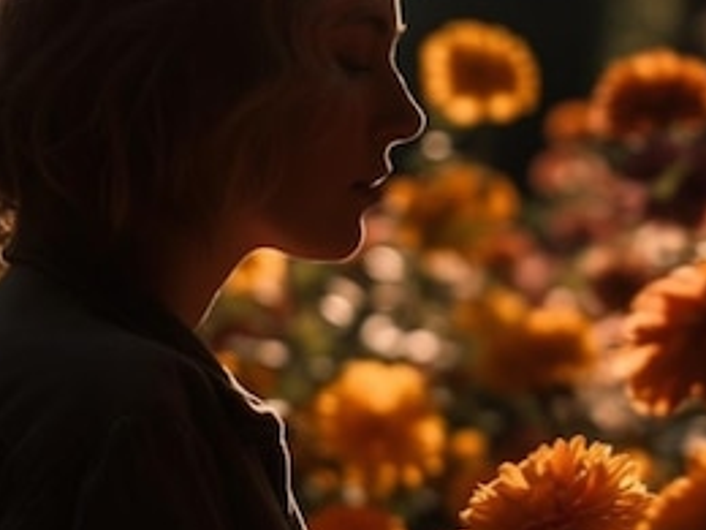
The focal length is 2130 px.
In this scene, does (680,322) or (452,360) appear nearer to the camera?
(680,322)

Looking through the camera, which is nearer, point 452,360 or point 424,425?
point 424,425

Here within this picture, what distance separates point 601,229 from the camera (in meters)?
4.09

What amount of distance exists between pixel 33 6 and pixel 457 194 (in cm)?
233

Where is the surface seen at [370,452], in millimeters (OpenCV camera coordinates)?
(22, 233, 2659)

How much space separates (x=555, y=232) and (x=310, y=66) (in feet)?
9.60

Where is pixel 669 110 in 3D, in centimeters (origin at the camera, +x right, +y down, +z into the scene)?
(43, -21, 288)

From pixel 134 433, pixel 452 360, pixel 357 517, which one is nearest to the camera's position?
pixel 134 433

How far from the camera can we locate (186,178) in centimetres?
147

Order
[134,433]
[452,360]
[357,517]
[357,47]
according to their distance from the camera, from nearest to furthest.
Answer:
[134,433] → [357,47] → [357,517] → [452,360]

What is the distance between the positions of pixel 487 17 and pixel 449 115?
32.3 feet

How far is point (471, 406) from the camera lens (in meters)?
3.41

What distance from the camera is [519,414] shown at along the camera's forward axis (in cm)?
337

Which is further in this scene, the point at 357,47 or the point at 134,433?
the point at 357,47

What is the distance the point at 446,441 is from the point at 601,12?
40.0 ft

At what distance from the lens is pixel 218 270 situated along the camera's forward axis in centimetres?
155

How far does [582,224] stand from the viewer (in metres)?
4.13

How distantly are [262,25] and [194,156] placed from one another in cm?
10

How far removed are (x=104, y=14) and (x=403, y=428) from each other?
1252mm

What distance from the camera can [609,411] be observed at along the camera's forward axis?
11.0ft

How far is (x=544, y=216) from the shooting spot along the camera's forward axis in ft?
17.1

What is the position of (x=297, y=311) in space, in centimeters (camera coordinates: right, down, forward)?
(-10, 8, 372)

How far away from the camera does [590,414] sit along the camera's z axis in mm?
3378
